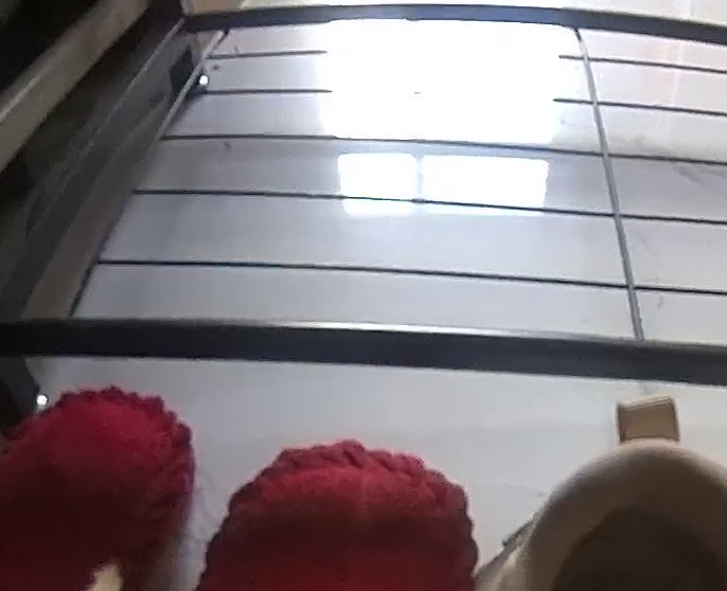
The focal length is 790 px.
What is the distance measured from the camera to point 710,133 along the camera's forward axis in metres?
0.478

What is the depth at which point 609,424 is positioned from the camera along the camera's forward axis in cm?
31.5

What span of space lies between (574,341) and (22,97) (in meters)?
0.341

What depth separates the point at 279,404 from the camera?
1.100 ft

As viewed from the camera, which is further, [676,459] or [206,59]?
[206,59]

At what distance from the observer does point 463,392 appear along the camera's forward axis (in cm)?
33.2

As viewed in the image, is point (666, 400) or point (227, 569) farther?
point (227, 569)

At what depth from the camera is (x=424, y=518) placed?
26.8cm

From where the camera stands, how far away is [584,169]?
44.8 cm

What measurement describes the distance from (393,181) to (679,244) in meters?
0.163

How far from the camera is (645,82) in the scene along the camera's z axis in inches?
20.87

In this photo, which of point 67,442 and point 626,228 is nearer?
point 67,442

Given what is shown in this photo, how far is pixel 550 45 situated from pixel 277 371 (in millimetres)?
369

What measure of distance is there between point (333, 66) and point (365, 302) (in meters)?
0.253

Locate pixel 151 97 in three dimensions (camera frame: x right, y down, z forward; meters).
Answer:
(-0.133, -0.127, 0.471)

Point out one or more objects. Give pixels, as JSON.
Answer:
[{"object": "black wire shoe rack", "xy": [417, 344]}]

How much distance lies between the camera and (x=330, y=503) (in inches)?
10.78

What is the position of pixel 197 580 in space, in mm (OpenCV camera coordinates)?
(-63, 104, 274)
